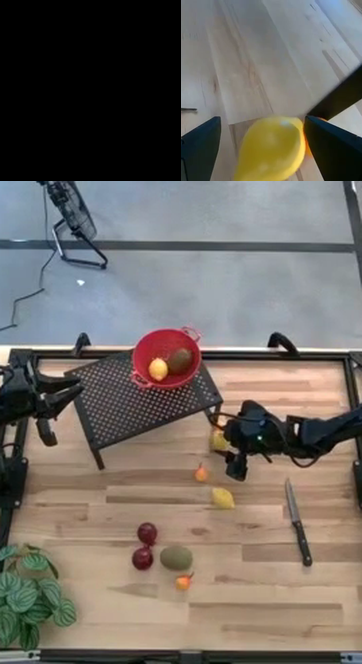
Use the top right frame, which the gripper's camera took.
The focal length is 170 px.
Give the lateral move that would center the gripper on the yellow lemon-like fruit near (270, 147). Right 0.1 in.
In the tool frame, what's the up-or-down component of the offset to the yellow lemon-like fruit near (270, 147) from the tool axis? Down 0.7 in.
